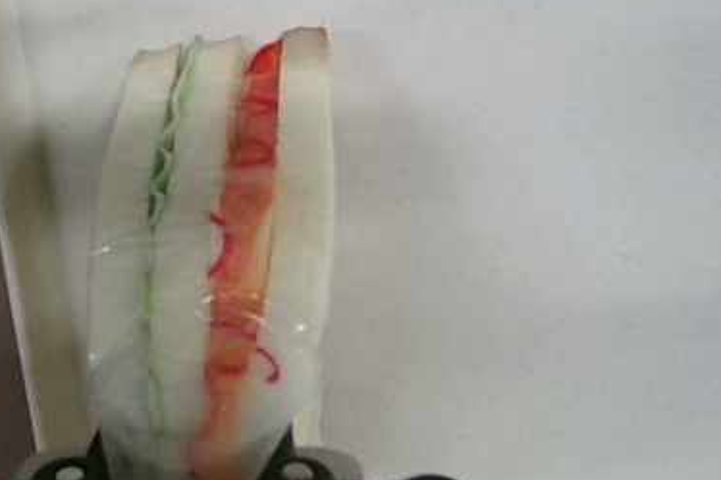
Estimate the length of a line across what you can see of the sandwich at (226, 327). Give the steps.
Actual size ≈ 4.3 cm
Edges: (87, 321), (322, 332)
Size in pixels = √((322 - 87)² + (332 - 321)²) = 235 px
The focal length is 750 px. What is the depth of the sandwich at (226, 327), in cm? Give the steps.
Distance from the camera = focal length × actual size / size in pixels = 750 × 4.3 / 235 = 13.7 cm
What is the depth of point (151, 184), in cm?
15.0
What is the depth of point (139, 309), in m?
0.14
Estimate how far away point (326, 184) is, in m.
0.15
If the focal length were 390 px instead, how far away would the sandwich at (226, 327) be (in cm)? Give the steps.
Distance from the camera = focal length × actual size / size in pixels = 390 × 4.3 / 235 = 7.1 cm
